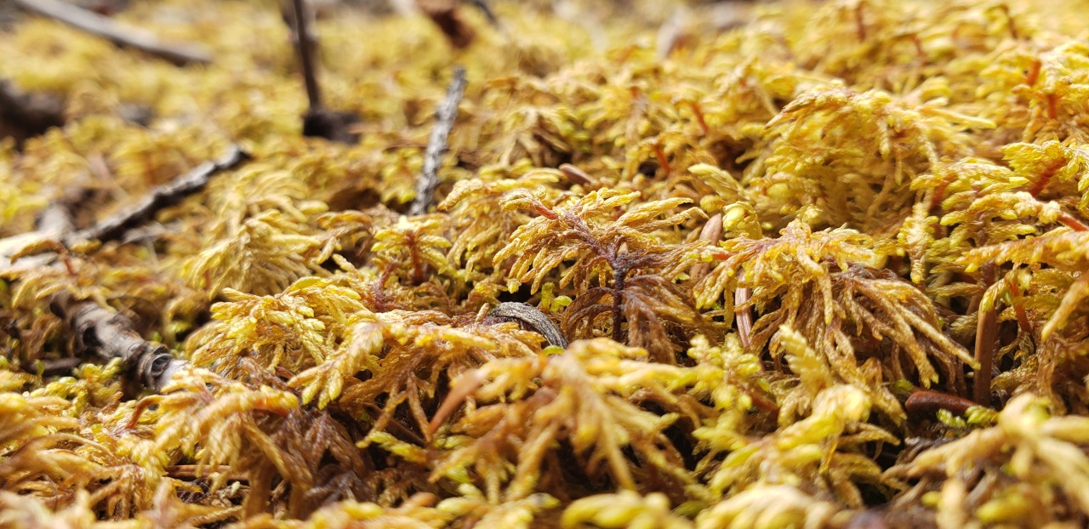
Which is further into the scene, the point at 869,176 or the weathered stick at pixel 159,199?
the weathered stick at pixel 159,199
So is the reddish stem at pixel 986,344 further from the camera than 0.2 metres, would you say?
nope
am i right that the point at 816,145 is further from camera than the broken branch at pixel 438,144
nope
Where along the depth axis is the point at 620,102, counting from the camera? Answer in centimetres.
12.5 centimetres
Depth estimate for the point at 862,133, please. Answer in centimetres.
9.7 centimetres
